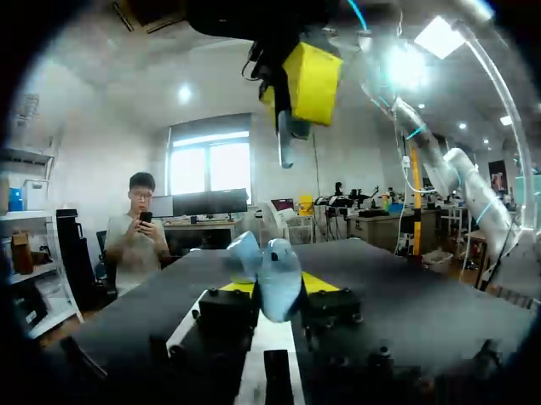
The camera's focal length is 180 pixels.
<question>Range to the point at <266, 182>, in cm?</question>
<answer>278.6cm</answer>
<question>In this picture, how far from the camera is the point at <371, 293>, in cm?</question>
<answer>24.7cm</answer>
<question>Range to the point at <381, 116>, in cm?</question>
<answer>270.5cm</answer>
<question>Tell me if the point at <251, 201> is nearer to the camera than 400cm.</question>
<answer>yep</answer>
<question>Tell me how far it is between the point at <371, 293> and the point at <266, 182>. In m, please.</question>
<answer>2.594m</answer>
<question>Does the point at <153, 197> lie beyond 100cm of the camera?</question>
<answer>yep</answer>
